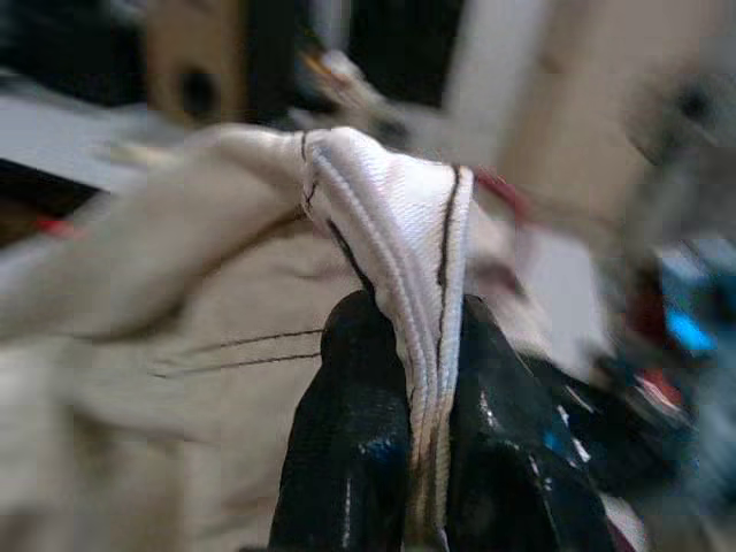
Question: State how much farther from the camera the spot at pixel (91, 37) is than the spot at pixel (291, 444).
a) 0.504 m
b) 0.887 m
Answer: b) 0.887 m

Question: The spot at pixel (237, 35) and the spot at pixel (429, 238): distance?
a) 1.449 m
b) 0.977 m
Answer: b) 0.977 m

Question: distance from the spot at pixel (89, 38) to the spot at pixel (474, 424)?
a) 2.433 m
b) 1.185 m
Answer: b) 1.185 m

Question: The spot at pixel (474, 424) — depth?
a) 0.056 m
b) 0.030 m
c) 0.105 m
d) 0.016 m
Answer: a) 0.056 m

